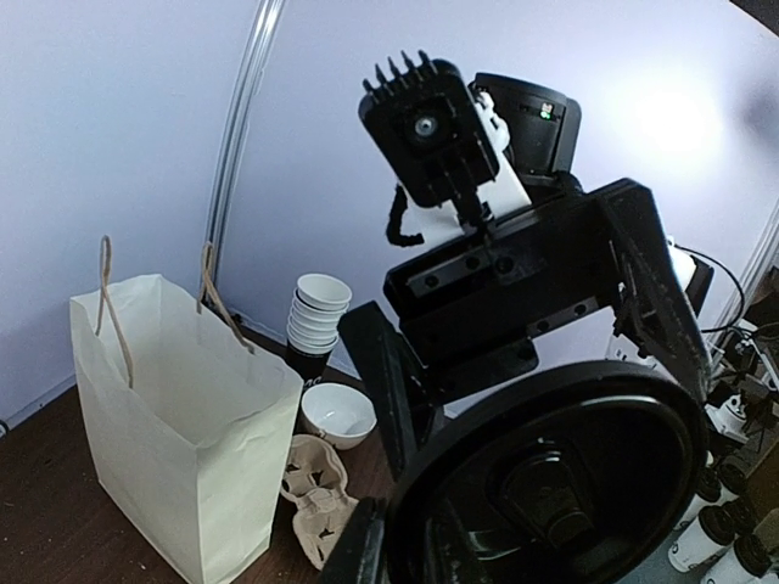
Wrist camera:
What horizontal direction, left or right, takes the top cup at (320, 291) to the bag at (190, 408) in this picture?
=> Left.
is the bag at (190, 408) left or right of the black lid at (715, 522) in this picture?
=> Left.
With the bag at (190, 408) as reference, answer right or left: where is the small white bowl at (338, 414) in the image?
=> Right.
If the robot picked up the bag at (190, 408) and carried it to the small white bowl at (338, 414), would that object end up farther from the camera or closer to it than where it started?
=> Farther.
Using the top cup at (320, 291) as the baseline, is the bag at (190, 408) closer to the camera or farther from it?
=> Closer.
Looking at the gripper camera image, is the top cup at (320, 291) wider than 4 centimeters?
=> Yes.
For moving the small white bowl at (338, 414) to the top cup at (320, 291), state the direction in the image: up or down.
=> Up.
